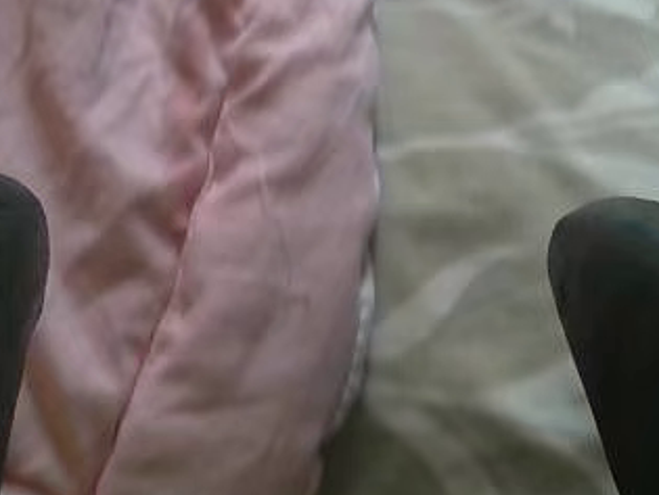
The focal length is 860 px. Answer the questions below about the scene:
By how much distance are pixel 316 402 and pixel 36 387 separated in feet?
0.228

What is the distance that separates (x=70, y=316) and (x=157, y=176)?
43 millimetres

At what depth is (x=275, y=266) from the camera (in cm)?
21.6

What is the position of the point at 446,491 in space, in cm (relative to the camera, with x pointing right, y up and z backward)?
(3.1, -6.7, -24.2)

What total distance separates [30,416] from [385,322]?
98 mm

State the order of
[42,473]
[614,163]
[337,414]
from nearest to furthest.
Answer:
[42,473] < [337,414] < [614,163]

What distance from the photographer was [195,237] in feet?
0.711

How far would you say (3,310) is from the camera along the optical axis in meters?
0.084

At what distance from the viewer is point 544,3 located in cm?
29.2

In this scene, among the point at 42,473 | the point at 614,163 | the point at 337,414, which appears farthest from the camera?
the point at 614,163

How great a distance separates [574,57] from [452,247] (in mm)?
83

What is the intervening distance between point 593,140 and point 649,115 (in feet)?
0.067

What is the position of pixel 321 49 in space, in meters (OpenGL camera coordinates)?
(-0.003, 0.056, -0.236)

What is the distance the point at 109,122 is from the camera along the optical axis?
0.223 m

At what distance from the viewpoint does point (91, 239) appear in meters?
0.214

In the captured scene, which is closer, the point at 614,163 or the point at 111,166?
the point at 111,166

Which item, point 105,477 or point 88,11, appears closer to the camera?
point 105,477

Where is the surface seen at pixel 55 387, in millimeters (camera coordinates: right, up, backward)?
(-68, -35, -204)

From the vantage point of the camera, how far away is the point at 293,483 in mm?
215

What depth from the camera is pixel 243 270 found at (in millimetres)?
215

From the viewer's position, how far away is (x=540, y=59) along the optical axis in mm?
282

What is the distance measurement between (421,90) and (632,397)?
0.193 metres

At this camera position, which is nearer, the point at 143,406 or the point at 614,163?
the point at 143,406
